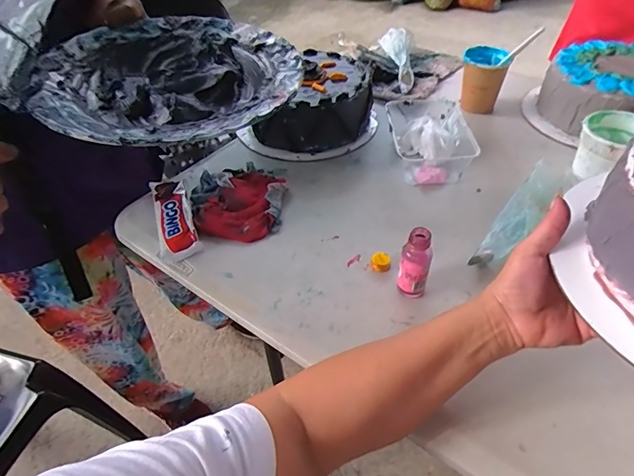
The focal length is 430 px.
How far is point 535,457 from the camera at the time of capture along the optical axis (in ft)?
1.15

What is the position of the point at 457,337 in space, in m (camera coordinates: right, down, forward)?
(0.116, 0.082, 0.354)

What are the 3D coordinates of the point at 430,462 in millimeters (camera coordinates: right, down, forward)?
(266, 528, 1003)

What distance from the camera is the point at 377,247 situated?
0.53 m

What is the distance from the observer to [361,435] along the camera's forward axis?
34.2cm

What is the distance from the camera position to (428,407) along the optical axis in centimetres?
35.2

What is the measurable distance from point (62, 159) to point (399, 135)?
470 mm

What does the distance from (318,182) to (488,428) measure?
0.39 metres

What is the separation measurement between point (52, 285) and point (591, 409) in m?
0.67

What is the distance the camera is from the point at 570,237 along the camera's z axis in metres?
0.35

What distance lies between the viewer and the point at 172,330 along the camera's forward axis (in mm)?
1267

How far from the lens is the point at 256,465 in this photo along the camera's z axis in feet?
0.96

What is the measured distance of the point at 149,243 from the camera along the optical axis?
53.7 centimetres

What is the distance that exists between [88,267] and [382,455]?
78.3 cm

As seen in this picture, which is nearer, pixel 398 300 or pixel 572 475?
pixel 572 475

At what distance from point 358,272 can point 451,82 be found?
52.6cm

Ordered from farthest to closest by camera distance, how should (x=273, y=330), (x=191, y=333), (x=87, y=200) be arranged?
(x=191, y=333), (x=87, y=200), (x=273, y=330)

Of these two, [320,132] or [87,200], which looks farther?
[320,132]

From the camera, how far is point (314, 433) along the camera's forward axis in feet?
1.10

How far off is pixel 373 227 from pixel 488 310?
8.78 inches

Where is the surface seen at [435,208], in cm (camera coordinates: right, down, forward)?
(16.3, -4.1, 58.7)

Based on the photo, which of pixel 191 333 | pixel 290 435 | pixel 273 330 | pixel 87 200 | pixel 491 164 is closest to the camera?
pixel 290 435

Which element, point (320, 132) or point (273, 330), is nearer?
point (273, 330)
